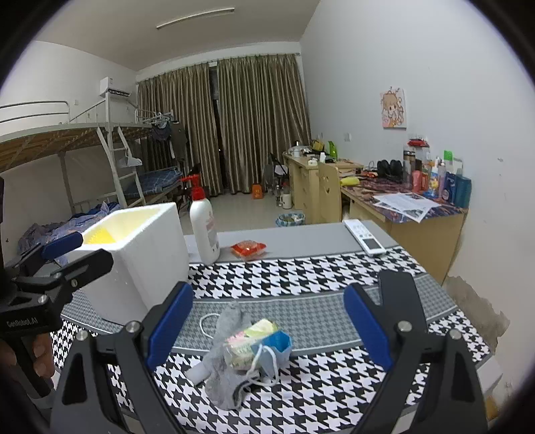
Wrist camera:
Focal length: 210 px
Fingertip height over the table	16.7cm
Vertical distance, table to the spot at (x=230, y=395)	2.2cm
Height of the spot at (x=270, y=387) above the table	0.0cm
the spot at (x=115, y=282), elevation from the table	10.8cm
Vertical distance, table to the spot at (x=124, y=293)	8.9cm
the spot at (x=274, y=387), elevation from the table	0.0cm
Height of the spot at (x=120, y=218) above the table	15.2cm
